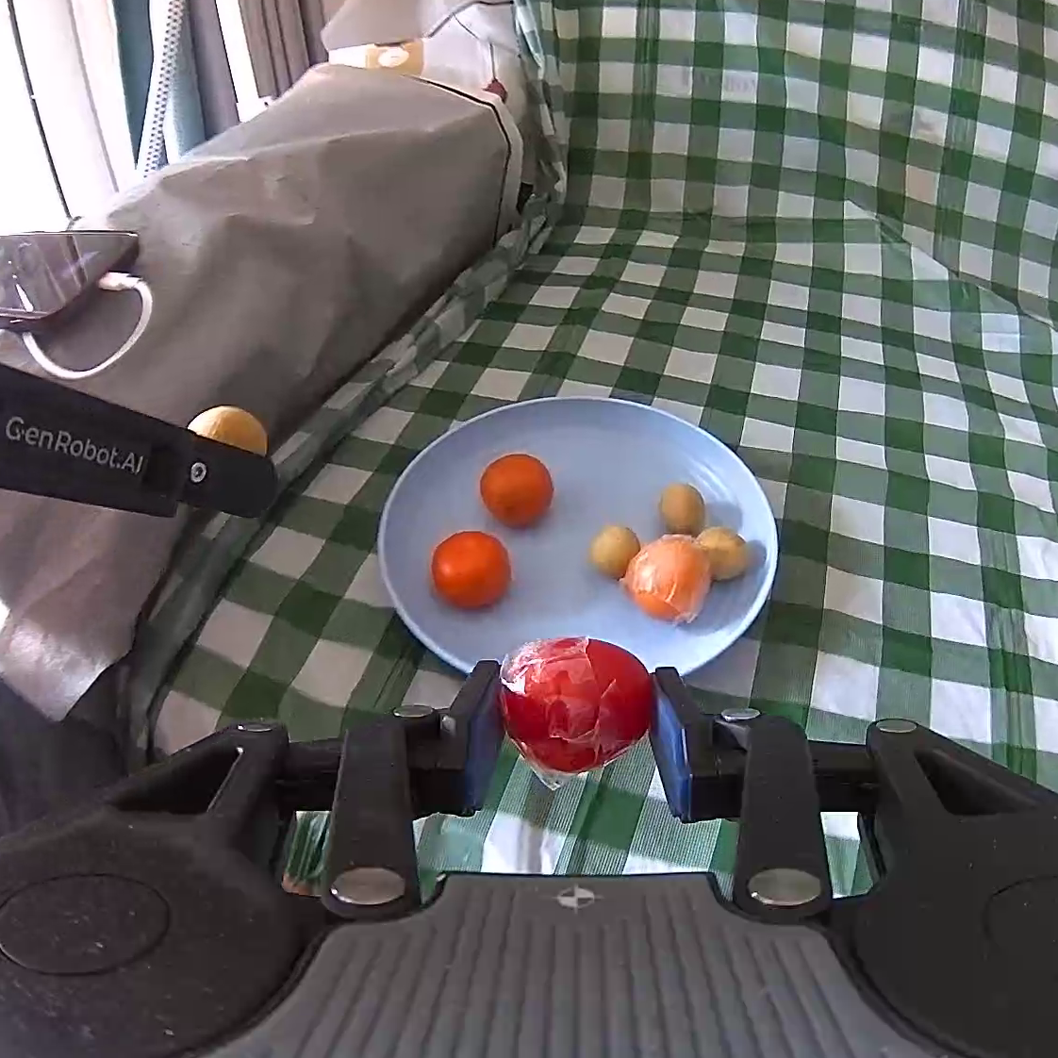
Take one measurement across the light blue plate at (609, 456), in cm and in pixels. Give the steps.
True span: about 19.8 cm
Edge pixels: (379, 531), (775, 538)
Span in pixels = sqrt((775 - 379)^2 + (538 - 531)^2) = 396 px
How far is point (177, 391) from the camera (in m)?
0.304
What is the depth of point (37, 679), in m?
0.245
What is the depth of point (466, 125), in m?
0.480
